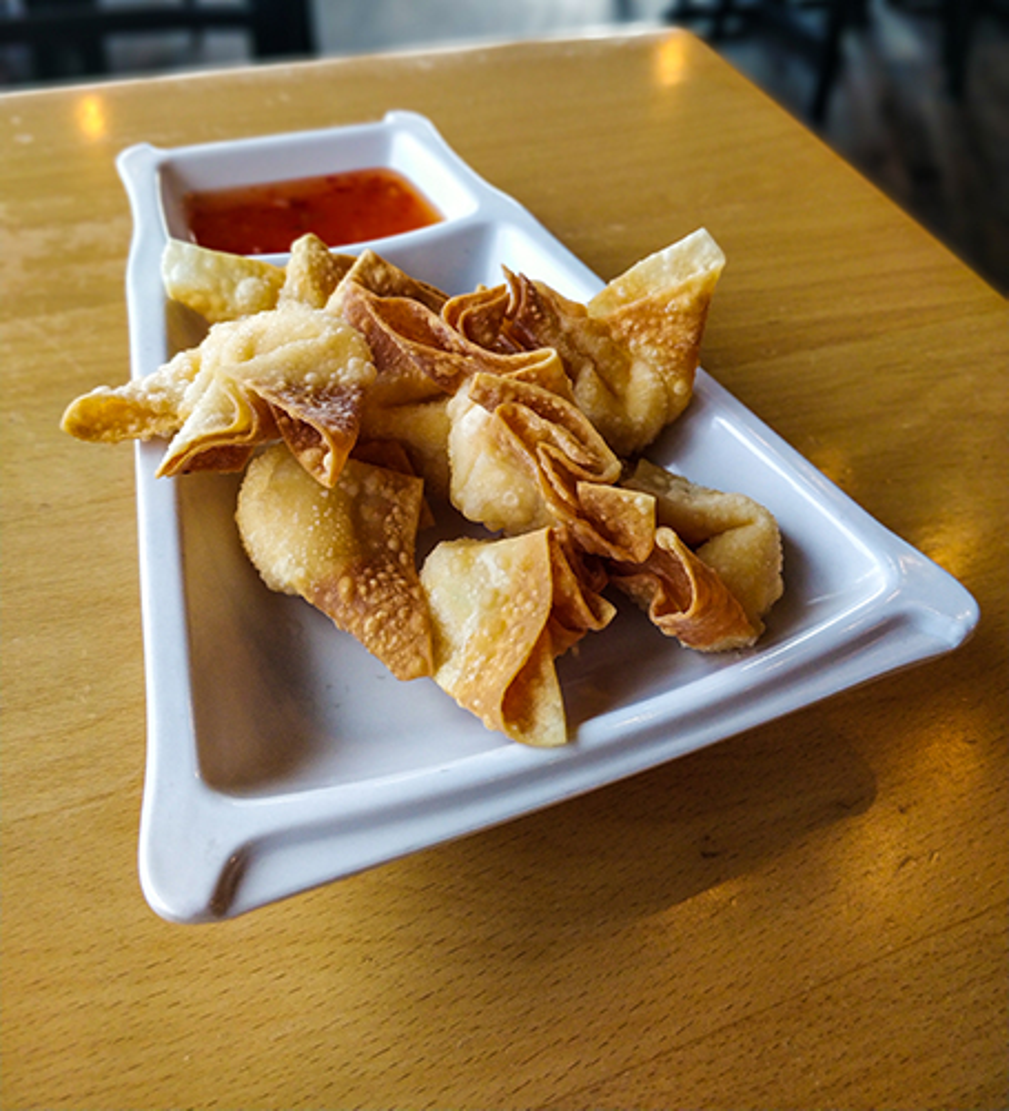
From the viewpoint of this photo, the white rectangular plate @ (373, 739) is 296 millimetres away.
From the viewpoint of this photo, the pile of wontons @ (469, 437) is 310 millimetres away.
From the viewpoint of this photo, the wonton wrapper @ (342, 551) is 305 millimetres away.
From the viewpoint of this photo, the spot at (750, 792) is 302 millimetres away.
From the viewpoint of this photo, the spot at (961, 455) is 382 millimetres away.
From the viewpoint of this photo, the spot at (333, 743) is 294 millimetres away.
